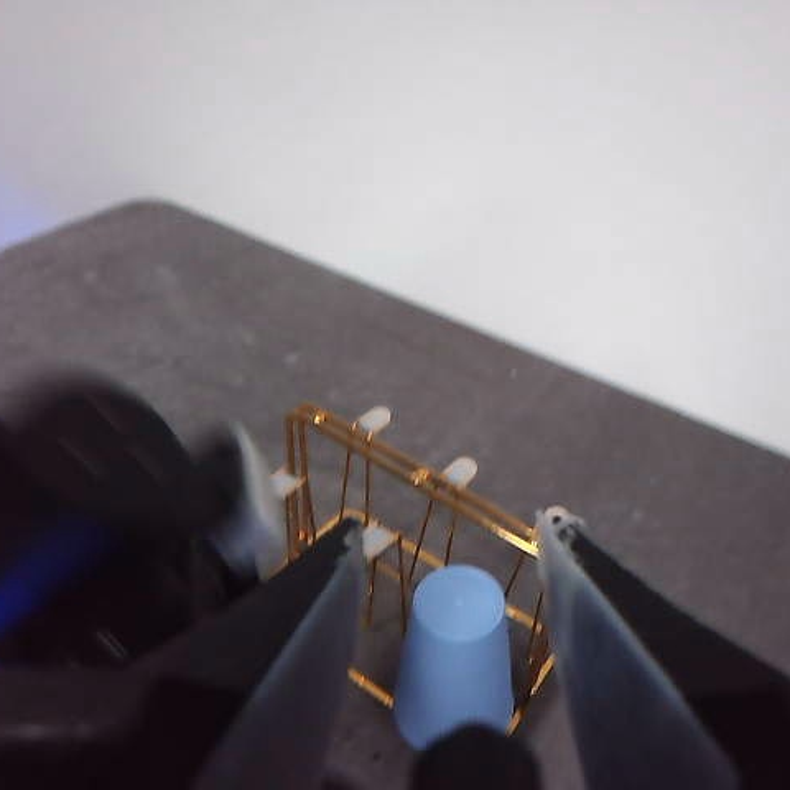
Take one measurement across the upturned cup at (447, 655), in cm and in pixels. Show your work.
True span: about 7.0 cm
Endpoints: (400, 659), (510, 652)
Apparent span = sqrt((510 - 400)^2 + (659 - 652)^2) = 110 px
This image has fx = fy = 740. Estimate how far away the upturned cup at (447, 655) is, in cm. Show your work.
Distance from the camera = focal length * true span / apparent span = 740 * 7.0 / 110 = 47.1 cm
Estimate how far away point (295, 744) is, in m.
0.090
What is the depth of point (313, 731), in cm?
9.8
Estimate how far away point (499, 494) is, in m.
0.721
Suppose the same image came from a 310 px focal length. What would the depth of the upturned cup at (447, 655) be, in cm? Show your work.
Distance from the camera = focal length * true span / apparent span = 310 * 7.0 / 110 = 19.7 cm
